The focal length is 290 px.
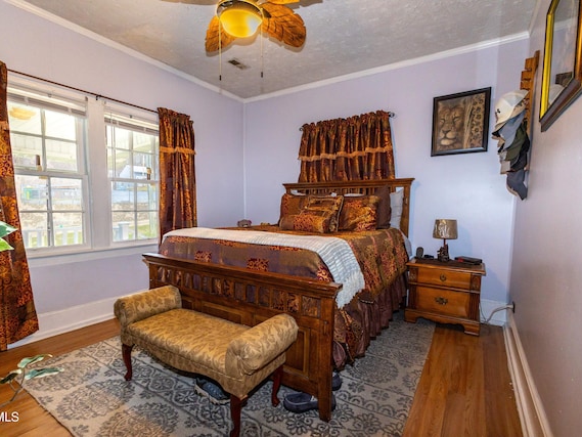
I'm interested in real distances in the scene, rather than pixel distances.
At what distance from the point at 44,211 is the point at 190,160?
1.50 m

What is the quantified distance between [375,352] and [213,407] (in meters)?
1.28

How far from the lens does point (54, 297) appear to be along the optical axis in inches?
103

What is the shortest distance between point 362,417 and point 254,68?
3487 millimetres

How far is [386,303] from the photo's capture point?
259 cm

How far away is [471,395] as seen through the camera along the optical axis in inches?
70.0

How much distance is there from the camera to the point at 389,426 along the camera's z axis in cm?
154

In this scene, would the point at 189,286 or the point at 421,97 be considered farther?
the point at 421,97

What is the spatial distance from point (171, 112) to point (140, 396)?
2811mm

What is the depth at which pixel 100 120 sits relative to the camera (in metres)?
2.85

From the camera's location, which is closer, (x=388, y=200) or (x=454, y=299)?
(x=454, y=299)

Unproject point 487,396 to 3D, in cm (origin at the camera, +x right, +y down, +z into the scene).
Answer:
(119, 108, 177)

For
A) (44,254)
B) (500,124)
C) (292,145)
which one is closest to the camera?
(500,124)

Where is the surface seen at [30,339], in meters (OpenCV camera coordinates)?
(-2.18, 1.01, 2.46)

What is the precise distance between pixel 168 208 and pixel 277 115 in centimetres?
201

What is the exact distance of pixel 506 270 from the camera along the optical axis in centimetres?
283

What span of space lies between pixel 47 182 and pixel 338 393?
2934 millimetres

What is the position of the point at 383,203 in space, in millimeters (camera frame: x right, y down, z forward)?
(978, -163, 3104)

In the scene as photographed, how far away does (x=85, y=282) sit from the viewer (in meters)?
2.83

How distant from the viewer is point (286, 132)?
13.5ft

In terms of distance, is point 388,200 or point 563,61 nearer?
point 563,61

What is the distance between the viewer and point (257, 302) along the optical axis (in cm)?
183

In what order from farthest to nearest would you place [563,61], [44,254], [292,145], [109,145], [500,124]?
1. [292,145]
2. [109,145]
3. [44,254]
4. [500,124]
5. [563,61]
